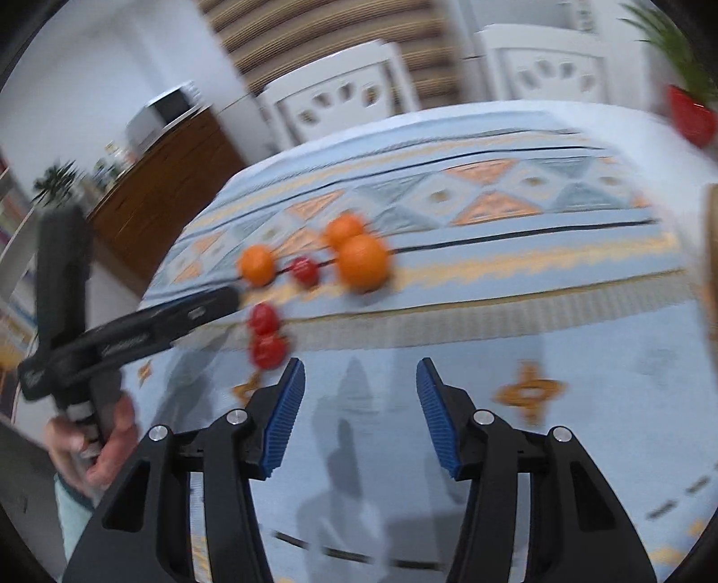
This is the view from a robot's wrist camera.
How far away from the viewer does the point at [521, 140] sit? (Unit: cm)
around 25.9 centimeters
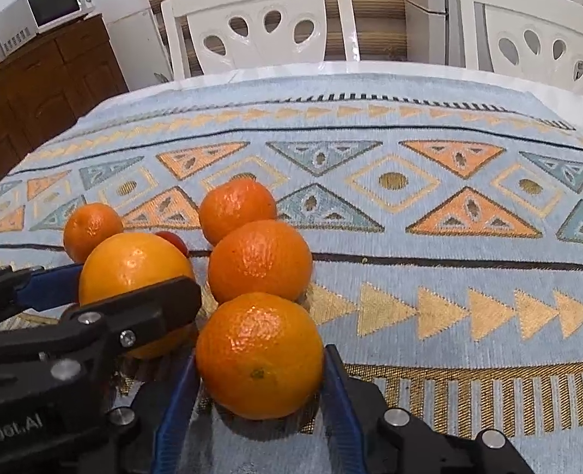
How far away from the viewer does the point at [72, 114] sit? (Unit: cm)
around 123.0 centimeters
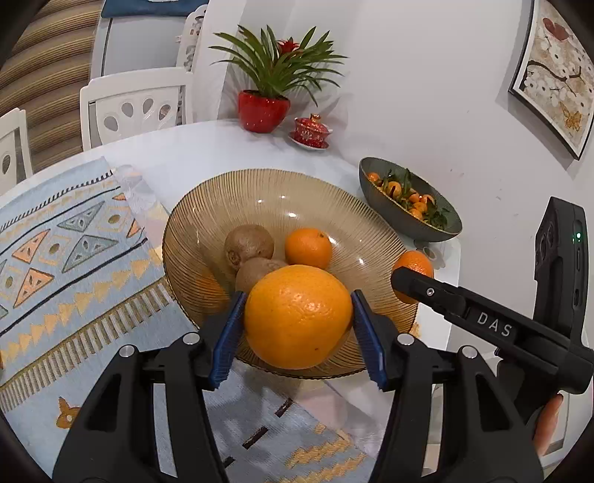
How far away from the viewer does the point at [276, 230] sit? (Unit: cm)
around 31.0 centimeters
